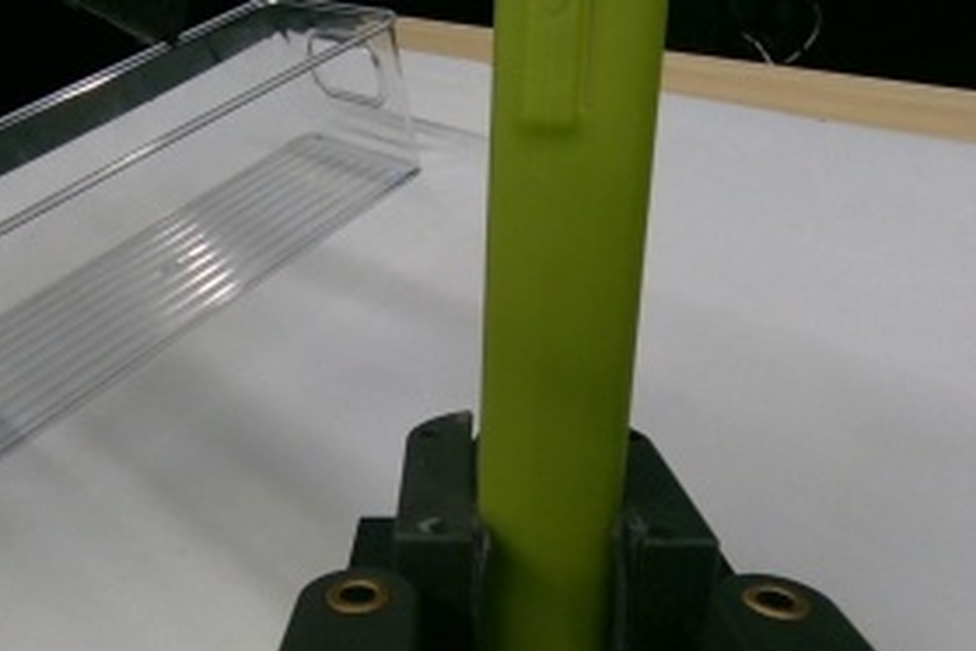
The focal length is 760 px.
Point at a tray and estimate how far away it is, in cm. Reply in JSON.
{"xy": [110, 225], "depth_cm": 37.0}
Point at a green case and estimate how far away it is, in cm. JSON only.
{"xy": [571, 264], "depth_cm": 7.0}
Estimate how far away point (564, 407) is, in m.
0.074
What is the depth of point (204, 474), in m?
0.256
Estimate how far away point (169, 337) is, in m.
0.314
